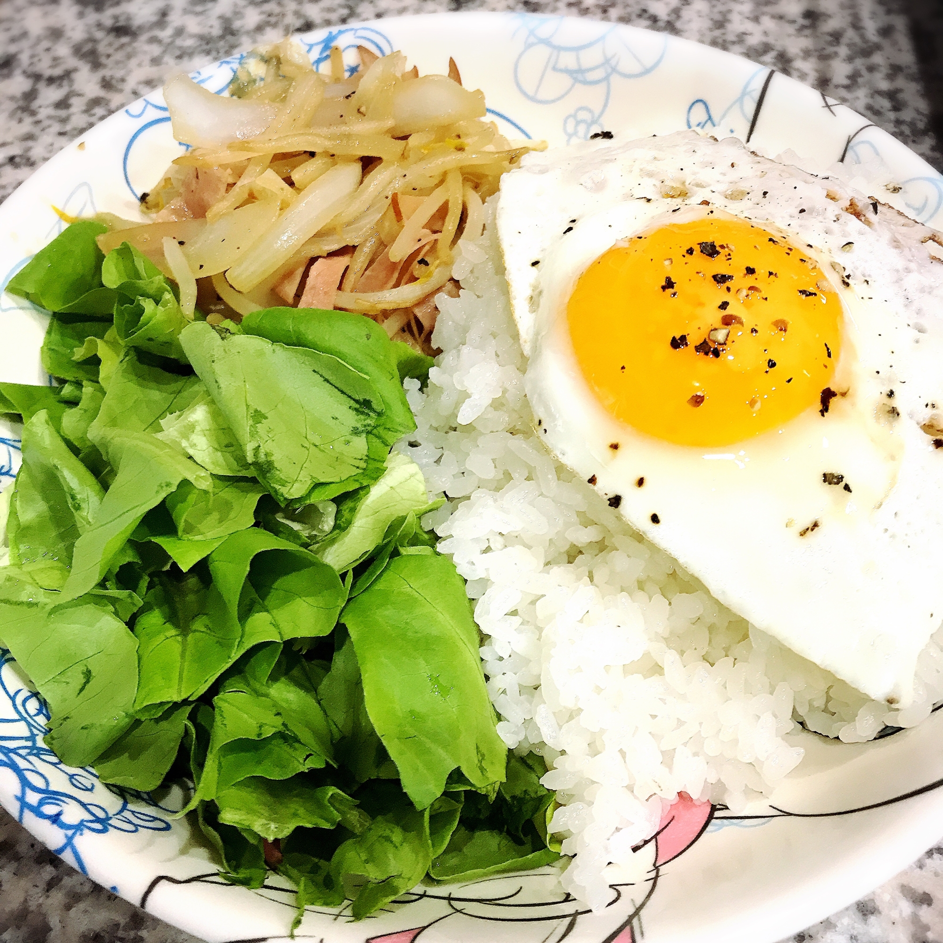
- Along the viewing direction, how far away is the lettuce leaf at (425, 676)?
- ~16.1 centimetres
